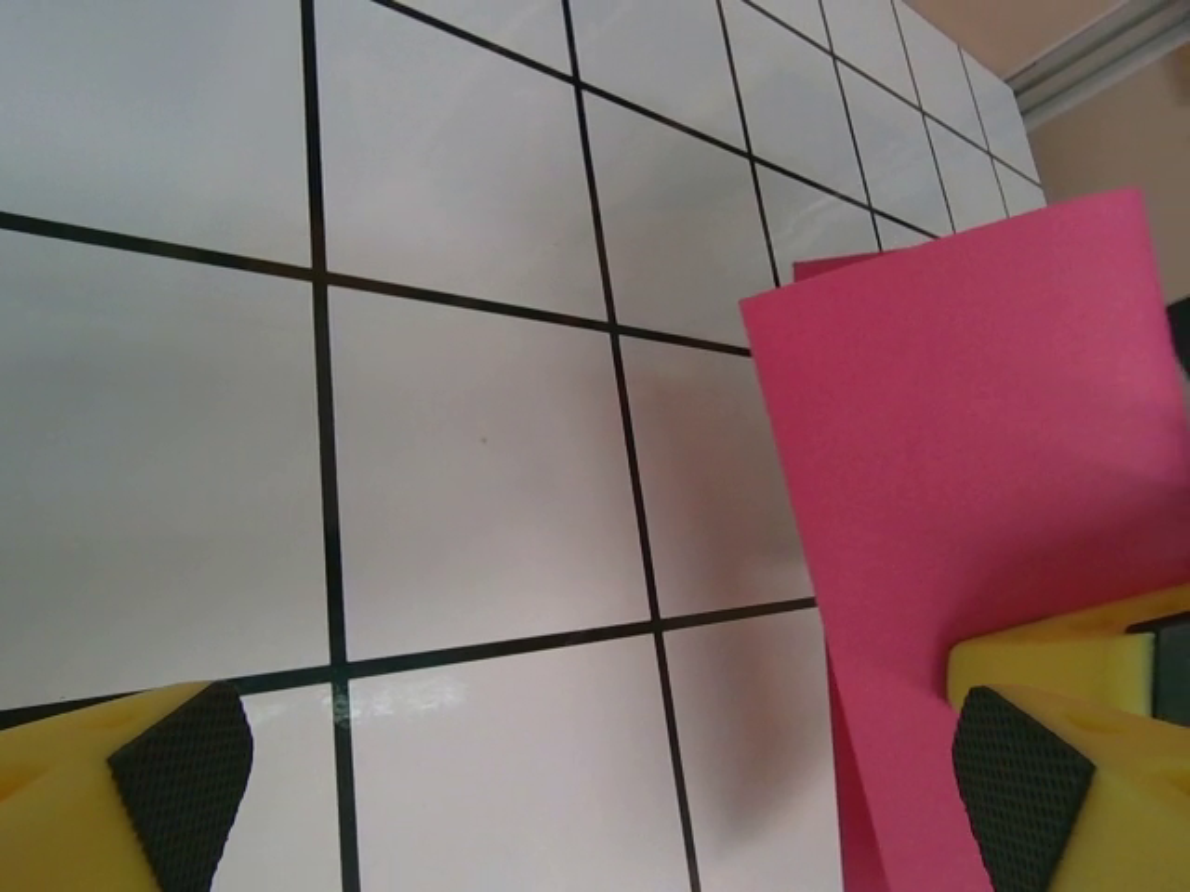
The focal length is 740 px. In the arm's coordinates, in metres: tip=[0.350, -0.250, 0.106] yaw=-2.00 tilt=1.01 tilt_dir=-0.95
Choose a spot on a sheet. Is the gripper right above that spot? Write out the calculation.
Sheet: at (965, 463)
Going straight down, the gripper lands at: (332, 723)
Gap right in the picture ≈ 0.103 m
Gap up in the picture ≈ 0.056 m
Picture right, in the arm's axes = (cos(yaw), sin(yaw)) = (cos(-2.00), sin(-2.00)) = (-0.416, -0.909)
Picture up, in the arm's axes = (-sin(yaw), cos(yaw)) = (0.909, -0.416)
Move = gap right * picture right + gap up * picture up = 0.103 * (-0.416, -0.909) + 0.056 * (0.909, -0.416) = (0.008, -0.117) m
Goal = tip + move = (0.350, -0.250) + (0.008, -0.117) = (0.358, -0.367) m
Distance to move = sqrt(0.008^2 + (-0.117)^2) = 0.117 m
Lined up (within 0.02 m)? 0.117 >= 0.02, so no
